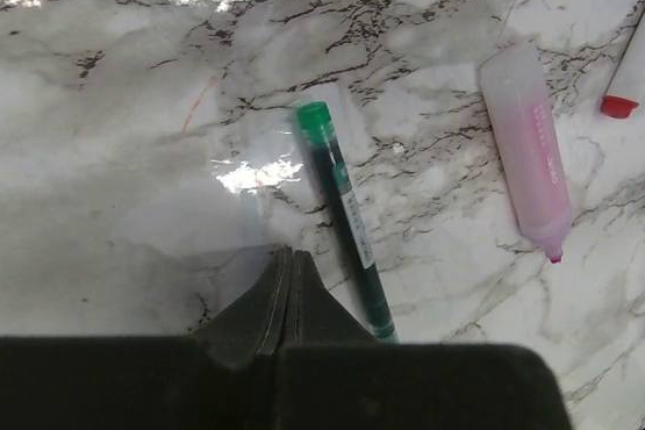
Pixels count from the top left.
range to the pink highlighter (metres): 0.157
the pink highlighter span across (metres): 0.021
range to the pen @ (314, 116) (metres): 0.134
point-to-point distance the pen @ (314, 116)–the pink highlighter @ (513, 79) (metres): 0.075
